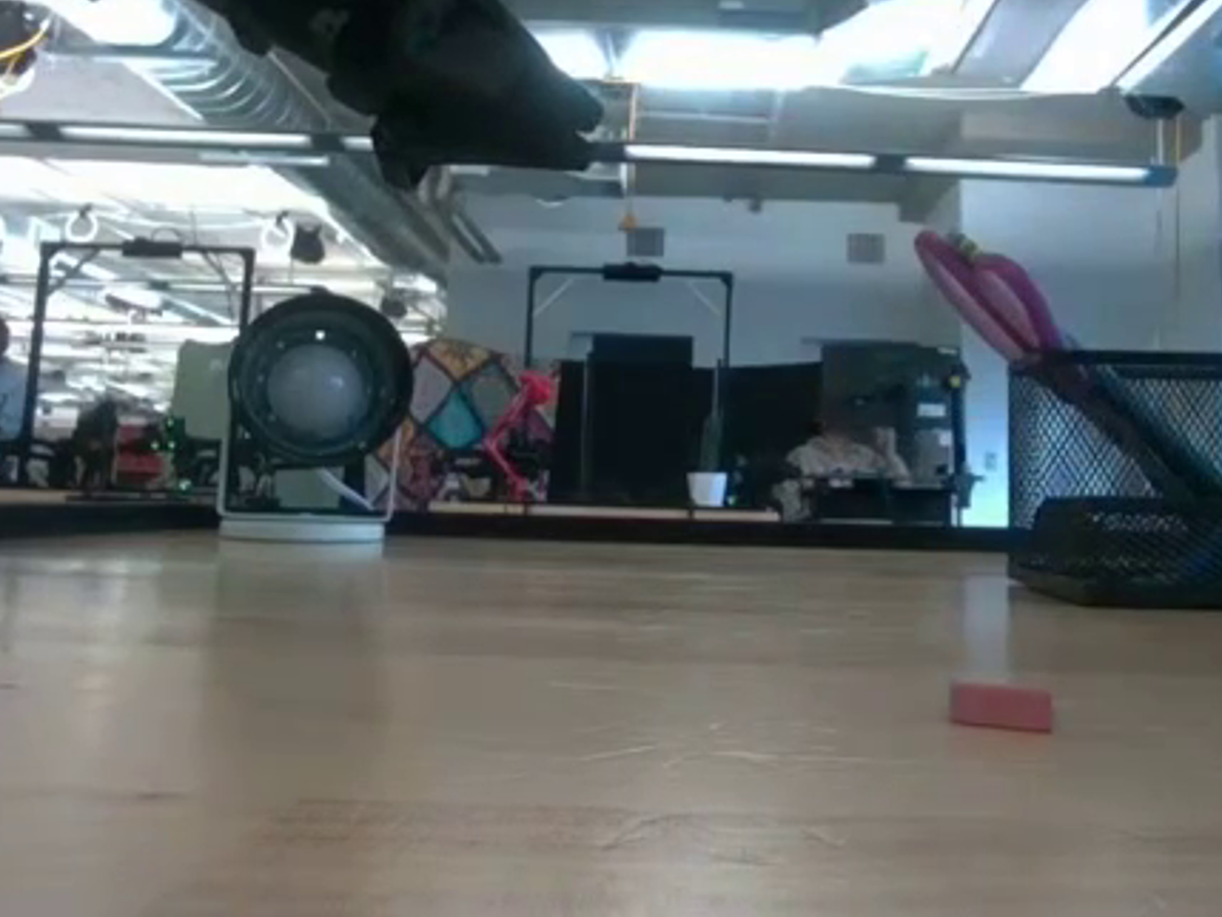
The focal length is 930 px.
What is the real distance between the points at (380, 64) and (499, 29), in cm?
5.3
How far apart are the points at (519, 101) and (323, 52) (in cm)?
7.7
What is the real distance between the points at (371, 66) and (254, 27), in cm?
4.5
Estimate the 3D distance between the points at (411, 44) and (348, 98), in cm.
6.8
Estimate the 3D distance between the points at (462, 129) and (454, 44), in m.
0.049
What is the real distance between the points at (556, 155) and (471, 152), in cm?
3.6
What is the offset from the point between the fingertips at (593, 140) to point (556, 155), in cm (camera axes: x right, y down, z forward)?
-1.7, 0.3, 1.1
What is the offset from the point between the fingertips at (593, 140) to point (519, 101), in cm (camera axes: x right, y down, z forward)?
-2.4, -0.6, -3.1
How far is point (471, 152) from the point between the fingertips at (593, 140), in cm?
5.3
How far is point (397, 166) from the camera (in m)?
0.418
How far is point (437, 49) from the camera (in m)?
0.334
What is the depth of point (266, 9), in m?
0.348
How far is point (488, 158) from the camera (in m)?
0.391
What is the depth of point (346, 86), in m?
0.369
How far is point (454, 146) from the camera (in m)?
0.387
